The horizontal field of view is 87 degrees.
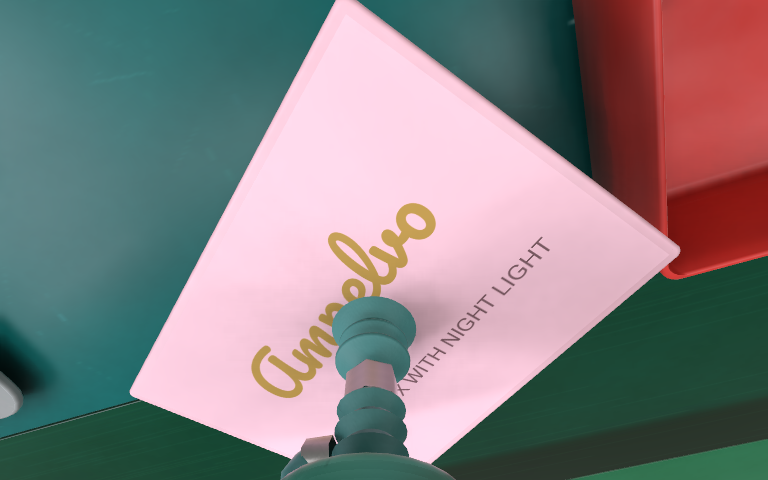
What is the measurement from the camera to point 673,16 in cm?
17.0

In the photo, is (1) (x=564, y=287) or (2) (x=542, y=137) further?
(2) (x=542, y=137)

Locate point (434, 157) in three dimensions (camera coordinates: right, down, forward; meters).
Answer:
(0.012, -0.019, 0.094)

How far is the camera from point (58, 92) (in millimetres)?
185

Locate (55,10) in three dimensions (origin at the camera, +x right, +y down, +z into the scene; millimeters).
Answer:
(-137, -96, 170)

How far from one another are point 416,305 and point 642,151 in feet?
0.343

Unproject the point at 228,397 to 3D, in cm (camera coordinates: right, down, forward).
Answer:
(-5.1, 5.2, 13.4)

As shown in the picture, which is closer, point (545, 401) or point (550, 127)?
point (550, 127)

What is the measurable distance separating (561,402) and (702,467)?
0.488 ft

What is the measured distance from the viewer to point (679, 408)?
290 millimetres

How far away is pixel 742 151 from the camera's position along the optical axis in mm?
197

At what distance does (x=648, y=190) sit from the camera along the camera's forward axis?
15.3 centimetres

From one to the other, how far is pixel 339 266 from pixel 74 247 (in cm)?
19.6

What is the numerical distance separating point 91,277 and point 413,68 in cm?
23.5

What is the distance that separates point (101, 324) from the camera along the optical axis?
0.250 meters

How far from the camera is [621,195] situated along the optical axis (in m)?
0.177

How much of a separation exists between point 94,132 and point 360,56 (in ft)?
0.567

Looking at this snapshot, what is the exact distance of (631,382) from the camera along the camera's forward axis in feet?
0.908

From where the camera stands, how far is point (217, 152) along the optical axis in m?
0.199

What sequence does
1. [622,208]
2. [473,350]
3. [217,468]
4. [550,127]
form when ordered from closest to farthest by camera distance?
1. [622,208]
2. [473,350]
3. [550,127]
4. [217,468]

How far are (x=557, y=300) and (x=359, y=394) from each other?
0.201 ft

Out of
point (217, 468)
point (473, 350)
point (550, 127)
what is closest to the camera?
point (473, 350)

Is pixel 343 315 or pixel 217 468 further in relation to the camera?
pixel 217 468
